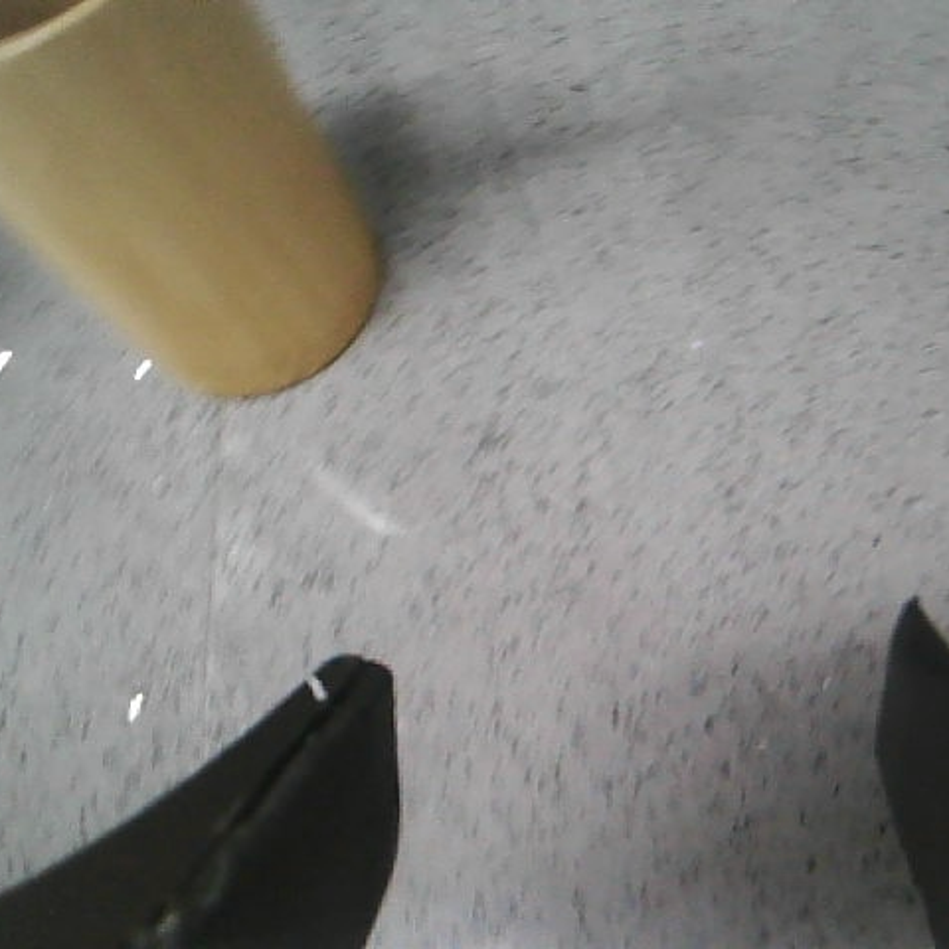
In the wrist image, what vertical offset does the bamboo cylinder at (186, 198) have from the end effector's pointing axis? (in cm) Just the number. Use signs: + is down. Answer: -4.5
Which way is the bamboo cylinder at (186, 198), left or right of the gripper jaws? Answer: left
if the hand moves 31 cm straight ahead, does it still fall short of the bamboo cylinder at (186, 198) Answer: No.
